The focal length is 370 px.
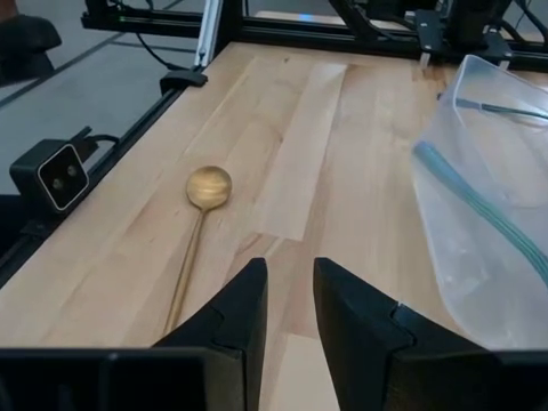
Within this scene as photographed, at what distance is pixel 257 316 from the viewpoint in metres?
0.074

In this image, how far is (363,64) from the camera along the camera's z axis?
547mm

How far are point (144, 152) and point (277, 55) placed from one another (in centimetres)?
29.7

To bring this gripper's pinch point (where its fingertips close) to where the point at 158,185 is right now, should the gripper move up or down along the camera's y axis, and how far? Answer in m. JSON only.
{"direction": "up", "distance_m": 0.037}

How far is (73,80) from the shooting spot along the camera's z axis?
79.80 inches

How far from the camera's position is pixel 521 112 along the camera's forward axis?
447 mm

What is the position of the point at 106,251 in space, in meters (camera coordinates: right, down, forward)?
(-0.127, 0.035, 0.277)

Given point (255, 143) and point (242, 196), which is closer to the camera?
point (242, 196)

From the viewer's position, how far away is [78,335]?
226 millimetres

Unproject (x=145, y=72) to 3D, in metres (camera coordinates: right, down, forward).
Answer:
(-0.743, -0.768, 2.122)

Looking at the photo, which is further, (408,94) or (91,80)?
(91,80)

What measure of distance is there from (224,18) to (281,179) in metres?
0.356

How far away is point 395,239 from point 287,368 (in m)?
0.136

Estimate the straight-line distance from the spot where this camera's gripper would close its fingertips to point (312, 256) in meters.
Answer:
0.173

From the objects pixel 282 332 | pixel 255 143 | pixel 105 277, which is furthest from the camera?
pixel 255 143

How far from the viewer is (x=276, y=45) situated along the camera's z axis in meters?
0.595

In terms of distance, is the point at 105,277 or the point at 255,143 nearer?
the point at 105,277

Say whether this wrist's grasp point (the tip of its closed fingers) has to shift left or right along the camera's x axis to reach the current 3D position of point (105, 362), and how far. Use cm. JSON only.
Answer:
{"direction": "left", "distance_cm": 2.3}

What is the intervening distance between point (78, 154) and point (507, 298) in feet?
1.125

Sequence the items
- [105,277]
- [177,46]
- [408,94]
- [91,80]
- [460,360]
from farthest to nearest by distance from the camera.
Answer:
[91,80] → [177,46] → [408,94] → [105,277] → [460,360]

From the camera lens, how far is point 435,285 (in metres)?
0.263

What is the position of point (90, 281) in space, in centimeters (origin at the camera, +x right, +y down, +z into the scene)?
(-12.9, 5.3, 25.6)

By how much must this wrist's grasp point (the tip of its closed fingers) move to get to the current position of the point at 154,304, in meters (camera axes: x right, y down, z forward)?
(-0.087, 0.047, 0.136)

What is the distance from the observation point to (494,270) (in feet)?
0.889

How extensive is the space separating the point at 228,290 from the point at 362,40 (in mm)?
568

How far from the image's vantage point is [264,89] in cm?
48.3
